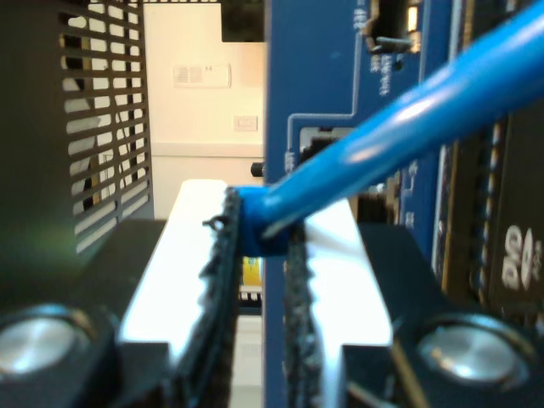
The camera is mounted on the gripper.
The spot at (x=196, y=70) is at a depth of 2.43 m.
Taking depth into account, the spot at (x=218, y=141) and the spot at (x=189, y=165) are 0.18 m apart.
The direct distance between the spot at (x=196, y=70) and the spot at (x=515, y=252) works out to 2.42 m.
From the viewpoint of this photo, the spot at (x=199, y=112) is 2.47 m away.
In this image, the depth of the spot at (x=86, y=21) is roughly 0.38 m.
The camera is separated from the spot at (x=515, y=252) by 0.13 m.
